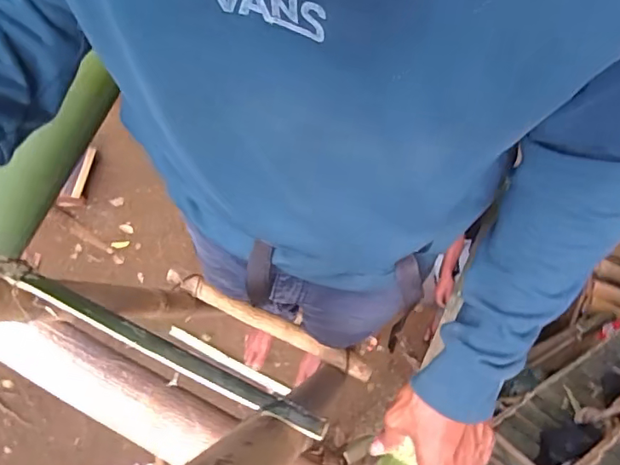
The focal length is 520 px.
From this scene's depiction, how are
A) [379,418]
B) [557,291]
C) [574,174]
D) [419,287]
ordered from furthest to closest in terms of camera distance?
[379,418]
[419,287]
[557,291]
[574,174]

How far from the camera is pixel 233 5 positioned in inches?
9.40

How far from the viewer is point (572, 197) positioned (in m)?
0.351

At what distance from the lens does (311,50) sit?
243 millimetres

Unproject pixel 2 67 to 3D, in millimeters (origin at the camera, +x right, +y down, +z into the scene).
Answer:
(-212, -114, 362)

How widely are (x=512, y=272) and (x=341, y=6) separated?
0.252 meters

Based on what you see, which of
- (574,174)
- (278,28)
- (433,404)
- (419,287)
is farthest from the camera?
(419,287)

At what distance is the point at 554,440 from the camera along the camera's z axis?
137.3cm

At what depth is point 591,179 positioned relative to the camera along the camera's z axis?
34.1 centimetres

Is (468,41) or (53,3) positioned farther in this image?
(53,3)

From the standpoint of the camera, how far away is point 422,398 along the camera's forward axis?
17.33 inches

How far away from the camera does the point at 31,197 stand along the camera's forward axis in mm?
570

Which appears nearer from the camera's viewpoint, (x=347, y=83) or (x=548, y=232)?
(x=347, y=83)

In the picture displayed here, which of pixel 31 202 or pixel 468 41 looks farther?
pixel 31 202

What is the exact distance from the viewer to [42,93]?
39.3cm

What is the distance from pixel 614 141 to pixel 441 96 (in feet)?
0.496

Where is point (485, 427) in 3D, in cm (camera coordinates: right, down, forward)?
(15.5, 17.2, 45.8)

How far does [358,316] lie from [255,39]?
44.3cm

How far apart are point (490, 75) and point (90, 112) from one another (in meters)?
0.492

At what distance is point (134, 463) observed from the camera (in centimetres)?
248.5

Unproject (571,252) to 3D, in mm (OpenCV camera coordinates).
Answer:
(187, 14, 369)

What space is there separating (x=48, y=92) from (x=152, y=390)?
30.5cm

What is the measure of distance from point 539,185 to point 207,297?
65.5 cm
